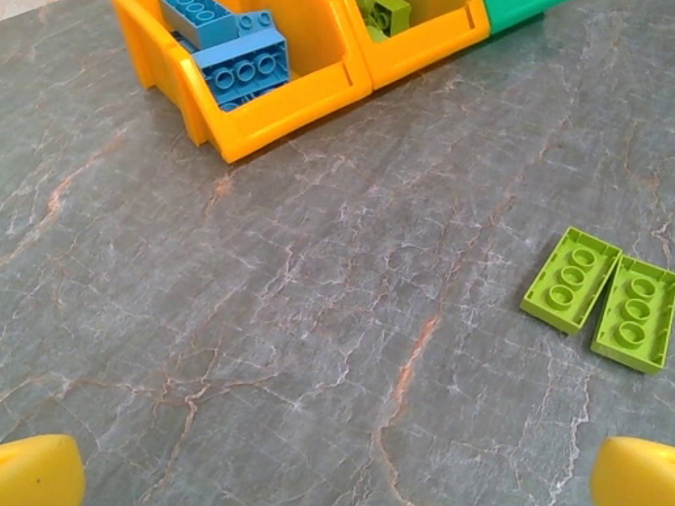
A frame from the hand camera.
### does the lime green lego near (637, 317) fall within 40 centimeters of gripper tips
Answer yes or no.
Yes.

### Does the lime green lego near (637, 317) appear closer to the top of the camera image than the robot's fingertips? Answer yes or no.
Yes.

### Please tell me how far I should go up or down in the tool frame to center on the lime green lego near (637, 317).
Down: 6.6 centimeters.

